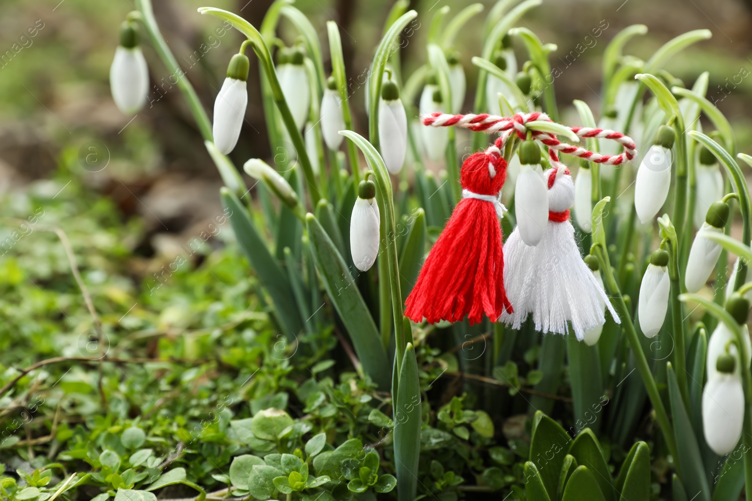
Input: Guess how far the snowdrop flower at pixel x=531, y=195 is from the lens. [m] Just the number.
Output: 0.197
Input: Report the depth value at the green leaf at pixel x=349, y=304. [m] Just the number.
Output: 0.254
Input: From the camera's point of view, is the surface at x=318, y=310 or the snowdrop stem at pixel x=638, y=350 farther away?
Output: surface at x=318, y=310
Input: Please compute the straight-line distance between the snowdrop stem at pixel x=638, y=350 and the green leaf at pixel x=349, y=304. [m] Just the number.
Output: 0.080
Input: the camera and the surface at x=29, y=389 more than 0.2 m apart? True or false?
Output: True.
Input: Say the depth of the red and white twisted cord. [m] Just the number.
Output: 0.212
